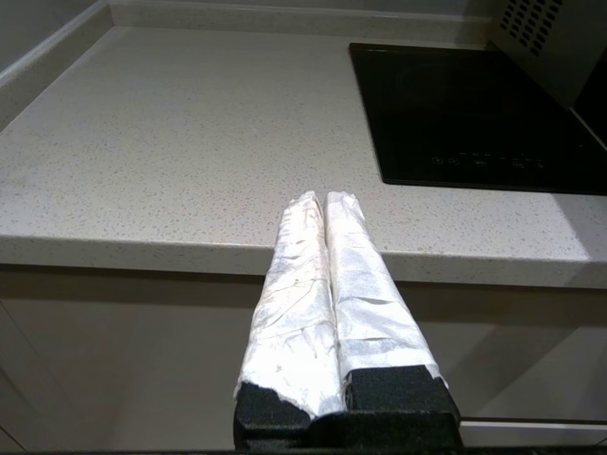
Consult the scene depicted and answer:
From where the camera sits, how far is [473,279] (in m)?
0.41

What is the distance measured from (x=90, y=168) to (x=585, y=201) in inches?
22.00

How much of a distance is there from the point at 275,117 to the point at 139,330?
1.117 feet

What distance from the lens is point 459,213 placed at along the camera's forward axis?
0.44 meters

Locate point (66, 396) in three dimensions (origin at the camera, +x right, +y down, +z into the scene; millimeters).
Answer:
(-398, 285, 665)

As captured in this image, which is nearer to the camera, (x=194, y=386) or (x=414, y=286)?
(x=414, y=286)

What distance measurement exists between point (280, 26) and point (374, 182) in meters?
0.54

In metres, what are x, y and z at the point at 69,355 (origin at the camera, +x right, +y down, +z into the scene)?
(-0.339, 0.186, 0.576)

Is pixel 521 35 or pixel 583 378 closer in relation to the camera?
pixel 583 378

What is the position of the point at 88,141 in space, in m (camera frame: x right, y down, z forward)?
(-0.270, -0.108, 0.504)

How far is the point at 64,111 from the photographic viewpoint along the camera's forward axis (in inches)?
21.92

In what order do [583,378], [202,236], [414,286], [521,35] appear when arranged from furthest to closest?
[521,35], [583,378], [414,286], [202,236]

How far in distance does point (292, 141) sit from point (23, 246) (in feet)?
1.06

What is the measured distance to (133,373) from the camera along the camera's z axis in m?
0.60

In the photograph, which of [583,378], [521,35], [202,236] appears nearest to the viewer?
[202,236]

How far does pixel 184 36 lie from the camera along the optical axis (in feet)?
2.65

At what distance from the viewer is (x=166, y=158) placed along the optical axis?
1.591 ft

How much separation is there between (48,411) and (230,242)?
0.59 meters

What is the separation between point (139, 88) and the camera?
62.0 centimetres

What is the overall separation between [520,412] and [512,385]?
9.8 centimetres

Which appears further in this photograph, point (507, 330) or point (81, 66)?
point (81, 66)

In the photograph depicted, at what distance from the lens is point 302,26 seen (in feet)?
2.80

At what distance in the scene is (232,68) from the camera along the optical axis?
0.70 metres
